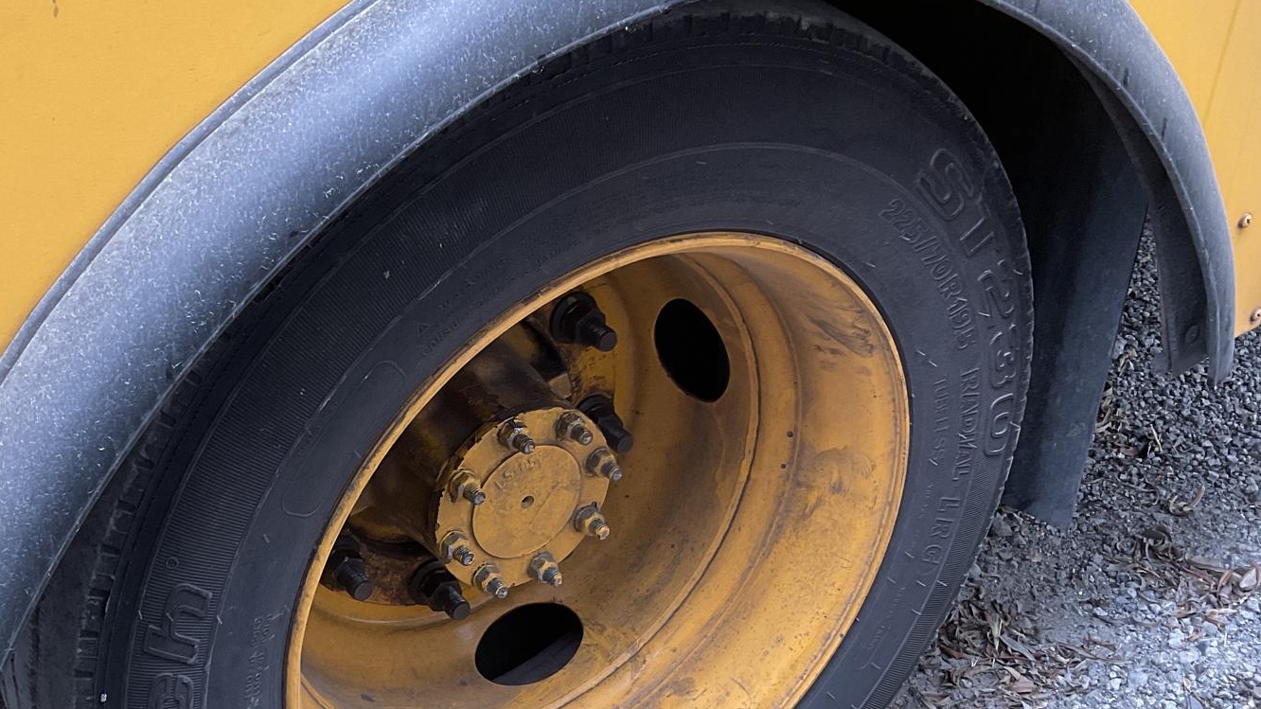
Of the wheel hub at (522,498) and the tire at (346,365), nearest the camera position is the tire.
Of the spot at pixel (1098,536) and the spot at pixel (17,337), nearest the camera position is the spot at pixel (17,337).
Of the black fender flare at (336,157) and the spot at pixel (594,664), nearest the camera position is the black fender flare at (336,157).
